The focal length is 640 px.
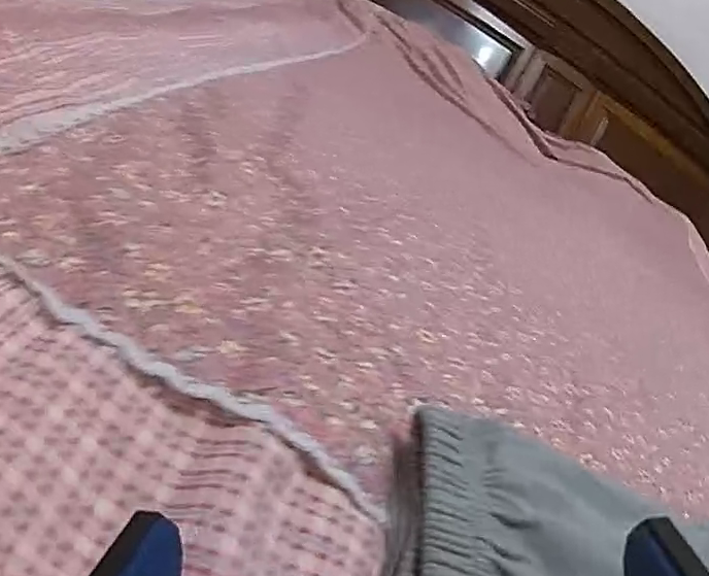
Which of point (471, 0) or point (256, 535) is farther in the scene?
point (471, 0)

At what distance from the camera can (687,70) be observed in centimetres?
236.0

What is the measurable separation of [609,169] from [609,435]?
1938 mm

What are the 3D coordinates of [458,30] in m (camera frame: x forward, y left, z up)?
(2.275, -0.377, 0.987)

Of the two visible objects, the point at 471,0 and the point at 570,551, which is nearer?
the point at 570,551

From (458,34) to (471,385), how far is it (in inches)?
86.94

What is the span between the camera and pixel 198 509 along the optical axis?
19.3 centimetres

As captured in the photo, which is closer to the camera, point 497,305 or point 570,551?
point 570,551

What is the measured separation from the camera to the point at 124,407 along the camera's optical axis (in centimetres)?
21.8

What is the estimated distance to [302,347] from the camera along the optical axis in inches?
11.50

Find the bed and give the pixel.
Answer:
(115, 222)

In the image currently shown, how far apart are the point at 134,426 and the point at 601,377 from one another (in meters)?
0.388

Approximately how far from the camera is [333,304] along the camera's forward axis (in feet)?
1.131

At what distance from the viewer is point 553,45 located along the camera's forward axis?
7.575 ft

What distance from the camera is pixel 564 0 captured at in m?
2.239

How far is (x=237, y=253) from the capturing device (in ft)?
1.102

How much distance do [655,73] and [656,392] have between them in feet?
7.436

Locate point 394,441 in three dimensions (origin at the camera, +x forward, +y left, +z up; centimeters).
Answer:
(27.0, -1.7, -6.6)
